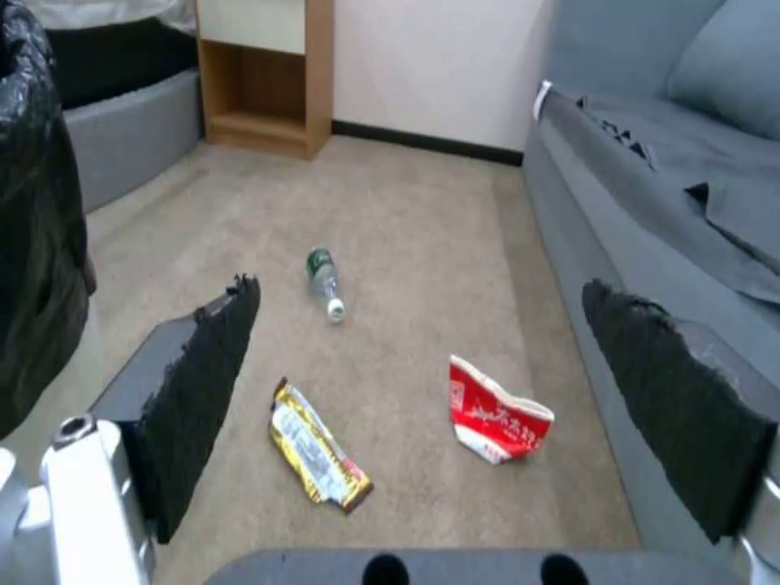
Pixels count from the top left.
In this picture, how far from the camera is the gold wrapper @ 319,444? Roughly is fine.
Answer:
57 cm
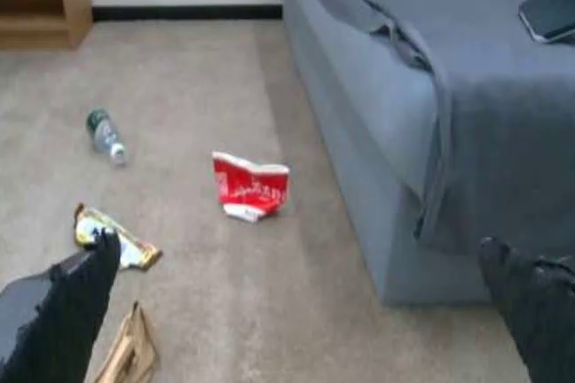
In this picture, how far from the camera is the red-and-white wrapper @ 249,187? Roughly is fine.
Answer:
87 cm
